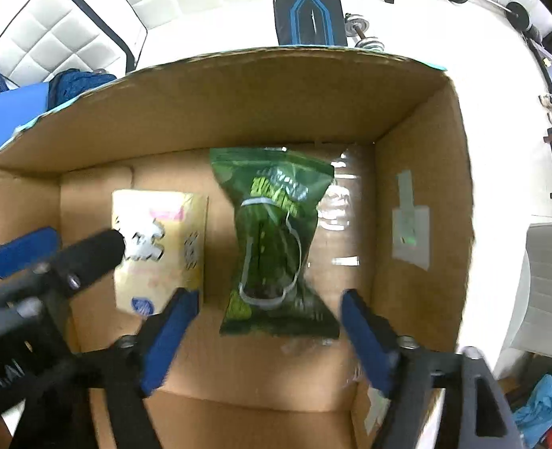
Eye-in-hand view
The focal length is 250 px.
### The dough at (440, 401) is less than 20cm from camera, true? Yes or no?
Not visible

### Where in the image can you see any box?
(419, 235)

### At what distance from the camera does the surface at (389, 302) appear, in cm?
14.5

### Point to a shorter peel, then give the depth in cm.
Not in frame

### Not the pixel distance, the real one: how far is the surface at (153, 321) from the surface at (474, 168), in cm?
13.7

### depth of the tissue pack at (163, 247)
Use cm.
14.0

